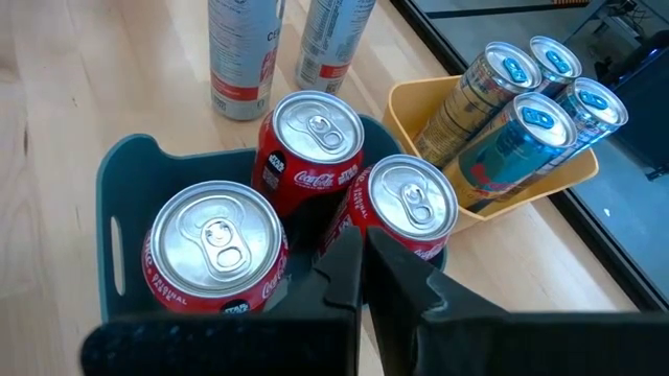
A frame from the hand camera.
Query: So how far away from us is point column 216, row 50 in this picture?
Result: roughly 278 millimeters
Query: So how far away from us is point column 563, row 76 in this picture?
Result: roughly 290 millimeters
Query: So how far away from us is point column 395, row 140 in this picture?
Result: roughly 270 millimeters
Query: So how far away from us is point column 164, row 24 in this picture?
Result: roughly 382 millimeters
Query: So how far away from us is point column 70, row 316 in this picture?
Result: roughly 221 millimeters
